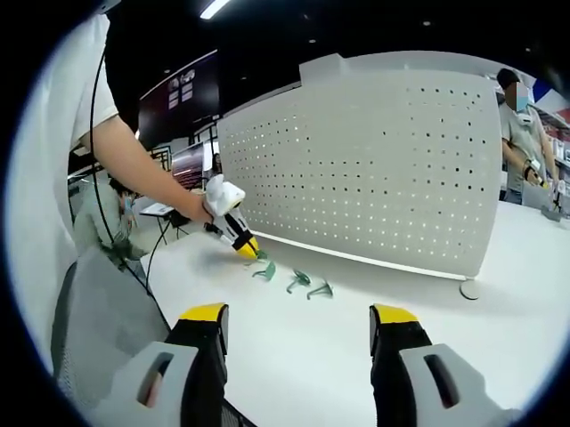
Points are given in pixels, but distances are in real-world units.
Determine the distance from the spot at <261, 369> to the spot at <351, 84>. It's about 0.458 metres.
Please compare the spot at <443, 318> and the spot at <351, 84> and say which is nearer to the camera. the spot at <443, 318>
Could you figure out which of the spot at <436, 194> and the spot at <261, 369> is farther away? The spot at <436, 194> lies farther out.
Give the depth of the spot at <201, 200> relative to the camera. About 0.385 metres.
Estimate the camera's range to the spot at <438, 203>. 0.248 metres from the camera.
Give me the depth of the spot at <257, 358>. About 0.192 metres from the camera.
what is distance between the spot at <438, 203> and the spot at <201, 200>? approx 0.469 metres
